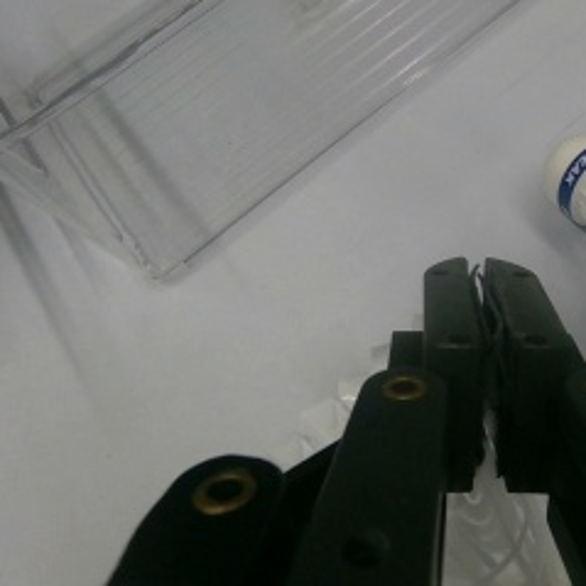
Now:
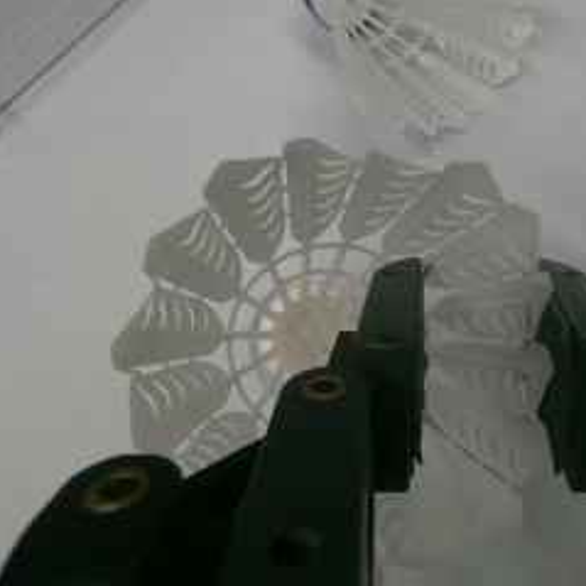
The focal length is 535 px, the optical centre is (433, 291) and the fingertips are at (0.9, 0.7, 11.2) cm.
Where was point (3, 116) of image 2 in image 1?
[209, 249]
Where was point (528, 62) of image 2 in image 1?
out of view
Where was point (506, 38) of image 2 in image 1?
out of view
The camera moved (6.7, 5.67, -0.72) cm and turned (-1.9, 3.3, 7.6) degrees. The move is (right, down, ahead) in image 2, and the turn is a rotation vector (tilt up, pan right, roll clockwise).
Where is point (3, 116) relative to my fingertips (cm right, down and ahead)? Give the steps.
Same point in image 1: (209, 249)
Lens distortion: small
With the camera's turn undone = (209, 249) rotated by (1.9, -3.3, -7.6) degrees = (166, 263)
Shift in x = 166 - 3 = 163 px
Pixels from centre = 166 - 433 = -267 px
Depth = (focal length * move right - pixels from centre * move ahead) / shift = (535 * 6.7 - (-267) * (-0.72)) / 163 = (3584.5 - 192.24) / 163 = 3392.26 / 163 = 20.8 cm
Right of the camera ~ -16.9 cm
Down from the camera ~ -6.9 cm
Offset = (right, down, depth) - fingertips = (-16.9, -6.9, 20.8) - (0.9, 0.7, 11.2) = (-17.8, -7.6, 9.6) cm
Between the fingers? no
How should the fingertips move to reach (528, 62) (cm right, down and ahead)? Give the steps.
Same point in image 1: out of view, so can't triangulate
Depth by eye ~ 16.9 cm
Right of the camera = (x - centre x) * depth / focal length = (528 - 433) * 16.9 / 535 = 3.0 cm
Down from the camera = (y - centre y) * depth / focal length = (62 - 291) * 16.9 / 535 = -7.2 cm
Offset = (right, down, depth) - fingertips = (3.0, -7.2, 16.9) - (0.9, 0.7, 11.2) = (2.1, -7.9, 5.7) cm
Between the fingers? no
